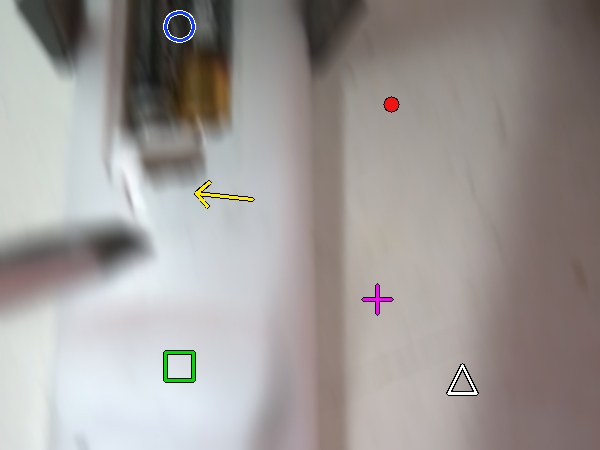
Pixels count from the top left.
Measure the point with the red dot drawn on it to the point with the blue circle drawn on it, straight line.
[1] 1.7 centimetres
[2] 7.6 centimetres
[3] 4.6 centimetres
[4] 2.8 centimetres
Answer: [3] 4.6 centimetres
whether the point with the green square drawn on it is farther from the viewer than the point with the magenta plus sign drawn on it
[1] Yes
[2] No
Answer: [2] No
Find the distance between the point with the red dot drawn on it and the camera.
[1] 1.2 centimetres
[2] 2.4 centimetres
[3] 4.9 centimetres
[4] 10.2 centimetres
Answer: [4] 10.2 centimetres
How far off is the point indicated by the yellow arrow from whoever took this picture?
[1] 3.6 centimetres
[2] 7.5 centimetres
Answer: [2] 7.5 centimetres
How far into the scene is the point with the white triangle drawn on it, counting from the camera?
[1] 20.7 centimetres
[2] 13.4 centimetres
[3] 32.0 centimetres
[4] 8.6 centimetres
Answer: [4] 8.6 centimetres
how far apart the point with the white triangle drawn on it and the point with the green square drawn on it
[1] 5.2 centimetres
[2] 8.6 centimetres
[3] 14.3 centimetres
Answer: [1] 5.2 centimetres
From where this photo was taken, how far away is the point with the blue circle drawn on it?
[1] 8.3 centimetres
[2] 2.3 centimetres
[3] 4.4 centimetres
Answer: [1] 8.3 centimetres
